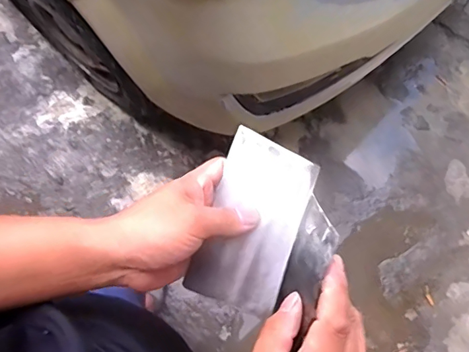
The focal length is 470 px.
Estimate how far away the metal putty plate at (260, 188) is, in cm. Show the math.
Edges: (280, 145), (226, 301)
Actual size ~ 13.4 cm
Size in pixels = sqrt((280 - 226)**2 + (301 - 145)**2) = 165 px
Depth = focal length * actual size / size in pixels = 470 * 13.4 / 165 = 38.2 cm
